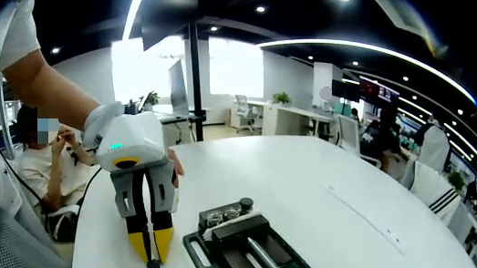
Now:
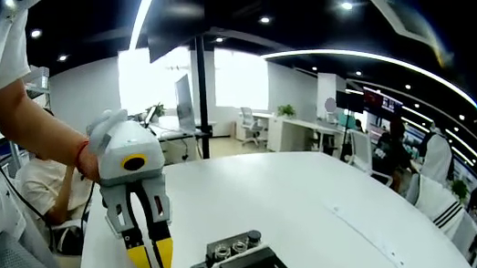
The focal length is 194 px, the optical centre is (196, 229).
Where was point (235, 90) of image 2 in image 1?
[230, 78]
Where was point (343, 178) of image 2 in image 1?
[339, 162]
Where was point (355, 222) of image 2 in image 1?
[348, 200]
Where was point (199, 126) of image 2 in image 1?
[192, 110]
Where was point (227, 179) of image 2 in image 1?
[220, 158]
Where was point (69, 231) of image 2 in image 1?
[65, 217]
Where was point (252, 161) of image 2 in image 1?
[247, 144]
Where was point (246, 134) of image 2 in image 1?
[241, 121]
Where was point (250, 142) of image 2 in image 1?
[244, 129]
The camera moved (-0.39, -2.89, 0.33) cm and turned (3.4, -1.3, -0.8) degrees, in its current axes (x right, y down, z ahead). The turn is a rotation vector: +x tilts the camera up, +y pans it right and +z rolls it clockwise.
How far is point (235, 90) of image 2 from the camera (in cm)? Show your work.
Match in image 1: (230, 78)
Lens distortion: too large to triangulate
Depth by eye: about 366.7 cm
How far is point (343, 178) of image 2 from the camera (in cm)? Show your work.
Match in image 1: (339, 162)
Lens distortion: too large to triangulate
Depth by eye: about 60.0 cm
